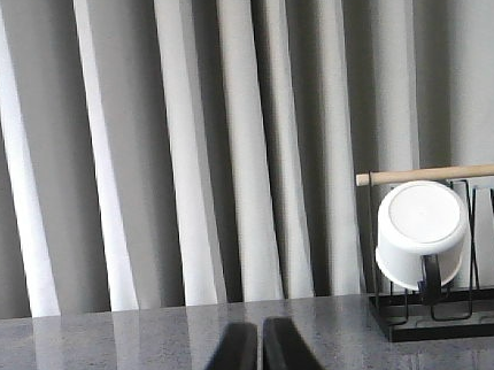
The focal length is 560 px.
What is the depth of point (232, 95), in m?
0.762
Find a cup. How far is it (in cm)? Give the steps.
Pixel: (422, 214)
Endpoints: (410, 289), (430, 182)
Apparent span = √((430 − 410)² + (289 − 182)²) = 109 px
Real span ≈ 11.7 cm
Depth = focal length × real span / apparent span = 560 × 11.7 / 109 = 60.1 cm
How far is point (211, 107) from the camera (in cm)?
79.5
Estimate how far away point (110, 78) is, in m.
0.755
